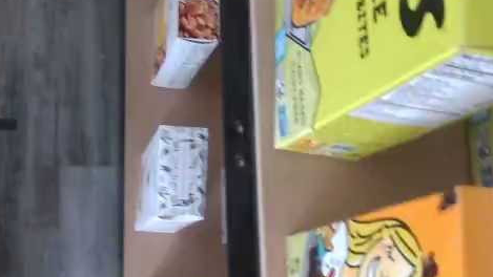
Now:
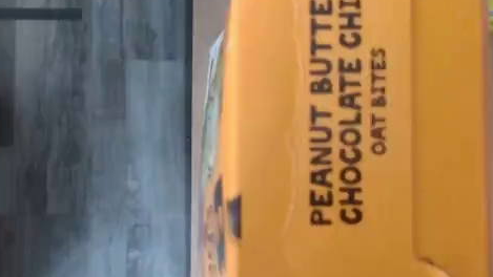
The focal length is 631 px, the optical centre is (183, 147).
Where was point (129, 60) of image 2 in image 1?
[63, 167]
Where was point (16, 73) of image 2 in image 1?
out of view
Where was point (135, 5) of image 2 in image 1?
[69, 115]
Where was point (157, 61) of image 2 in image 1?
[91, 167]
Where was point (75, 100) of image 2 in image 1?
[7, 208]
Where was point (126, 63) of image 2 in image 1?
[60, 170]
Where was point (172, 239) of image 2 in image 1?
out of view
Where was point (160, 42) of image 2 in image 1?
[94, 150]
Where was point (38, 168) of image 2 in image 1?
out of view
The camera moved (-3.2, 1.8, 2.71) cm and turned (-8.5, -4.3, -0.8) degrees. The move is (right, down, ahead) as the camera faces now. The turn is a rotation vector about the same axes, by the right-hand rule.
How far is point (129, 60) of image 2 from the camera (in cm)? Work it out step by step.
In image 1: (63, 167)
Lens distortion: small
Without the rotation = (63, 167) rotated by (8.5, 4.3, 0.8) degrees = (111, 72)
Shift in x = 111 - 129 = -18 px
Pixels from centre = 111 - 183 = -72 px
Depth = (focal length × move right - pixels from centre × move ahead) / shift = (631 × (-3.2) - (-72) × 2.71) / (-18) = (-2019.2 - (-195.12)) / (-18) = -1824.08 / (-18) = 101.3 cm
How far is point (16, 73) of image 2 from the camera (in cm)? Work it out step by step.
In image 1: out of view, so can't triangulate
Depth ≈ 100.5 cm
